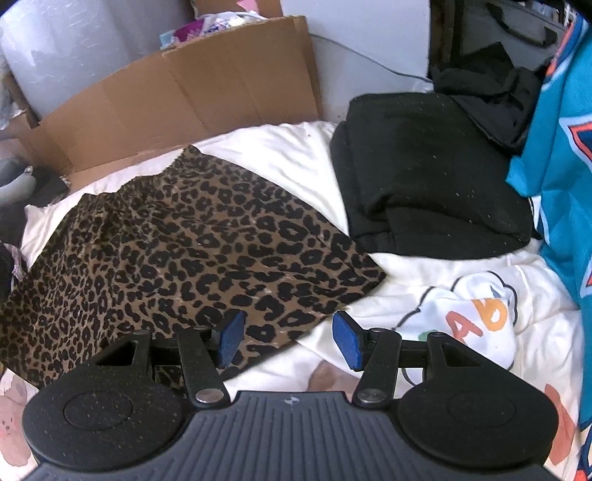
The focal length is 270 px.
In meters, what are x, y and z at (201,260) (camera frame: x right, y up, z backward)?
(-0.113, -0.010, -0.337)

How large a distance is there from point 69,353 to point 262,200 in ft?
1.254

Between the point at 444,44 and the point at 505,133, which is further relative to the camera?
the point at 444,44

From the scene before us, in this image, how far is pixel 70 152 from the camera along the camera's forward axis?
21.58 inches

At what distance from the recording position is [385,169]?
305 mm

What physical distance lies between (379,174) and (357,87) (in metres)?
0.177

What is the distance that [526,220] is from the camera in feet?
0.840

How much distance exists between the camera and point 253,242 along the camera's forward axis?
34.2 centimetres

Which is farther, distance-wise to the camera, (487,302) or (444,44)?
(444,44)

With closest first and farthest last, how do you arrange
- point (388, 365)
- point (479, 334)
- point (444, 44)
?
point (388, 365), point (479, 334), point (444, 44)

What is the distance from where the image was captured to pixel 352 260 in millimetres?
290

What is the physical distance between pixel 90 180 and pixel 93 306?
1.353ft

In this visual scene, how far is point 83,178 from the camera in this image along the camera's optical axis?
570mm

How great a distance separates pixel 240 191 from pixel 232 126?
18.0 centimetres

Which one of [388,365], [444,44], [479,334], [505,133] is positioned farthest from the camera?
[444,44]

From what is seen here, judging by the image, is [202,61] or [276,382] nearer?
[276,382]

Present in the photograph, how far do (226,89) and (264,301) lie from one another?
35.0 cm

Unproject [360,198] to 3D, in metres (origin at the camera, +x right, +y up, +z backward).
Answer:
(0.085, 0.066, -0.325)

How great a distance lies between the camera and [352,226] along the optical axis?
316 millimetres

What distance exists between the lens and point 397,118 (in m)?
0.346

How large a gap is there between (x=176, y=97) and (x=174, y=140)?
0.117 m

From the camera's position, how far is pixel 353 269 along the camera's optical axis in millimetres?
286

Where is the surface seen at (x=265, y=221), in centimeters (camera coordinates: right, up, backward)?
(-3.3, 4.0, -35.1)
